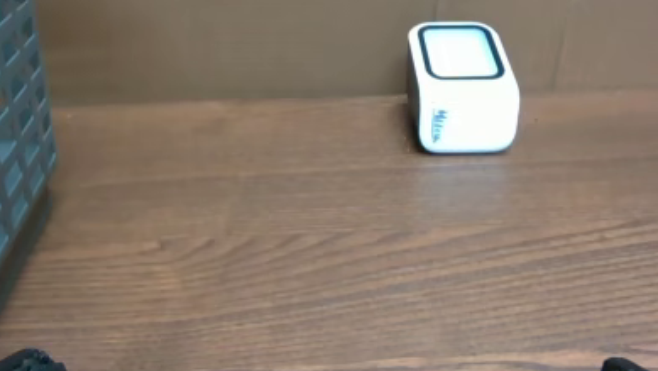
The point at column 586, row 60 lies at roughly 62.6 centimeters from the camera.
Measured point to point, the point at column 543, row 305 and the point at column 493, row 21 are 36.0 centimeters apart.
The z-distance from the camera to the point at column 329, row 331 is 32.9 centimeters.
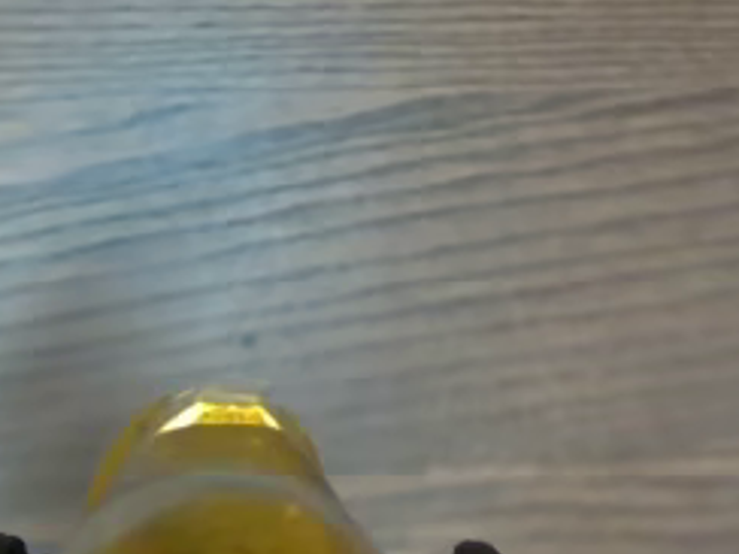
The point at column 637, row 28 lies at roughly 34.5 centimeters from the camera.
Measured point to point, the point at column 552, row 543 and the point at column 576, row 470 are 2.5 centimeters apart.
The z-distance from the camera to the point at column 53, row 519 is 28.5 centimeters.
